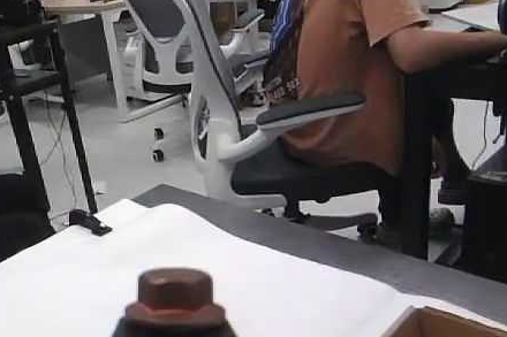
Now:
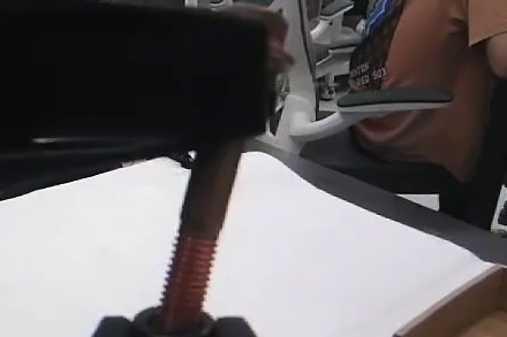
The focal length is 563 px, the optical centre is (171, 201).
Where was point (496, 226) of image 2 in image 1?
[436, 206]
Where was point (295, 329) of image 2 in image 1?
out of view
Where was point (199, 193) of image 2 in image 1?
moved
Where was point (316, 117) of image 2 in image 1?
[240, 136]
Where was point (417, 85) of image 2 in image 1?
[331, 91]
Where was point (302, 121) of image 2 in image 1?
[227, 143]
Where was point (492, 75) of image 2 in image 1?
[399, 70]
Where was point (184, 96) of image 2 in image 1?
moved
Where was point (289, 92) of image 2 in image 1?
[210, 115]
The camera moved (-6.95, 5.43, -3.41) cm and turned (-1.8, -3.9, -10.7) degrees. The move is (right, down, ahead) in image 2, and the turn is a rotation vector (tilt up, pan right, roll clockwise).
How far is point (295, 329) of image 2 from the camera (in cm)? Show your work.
In image 1: out of view, so can't triangulate
Depth ≈ 46.9 cm
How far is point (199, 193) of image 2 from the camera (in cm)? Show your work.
In image 1: it moved, so can't triangulate
Depth ≈ 11.0 cm
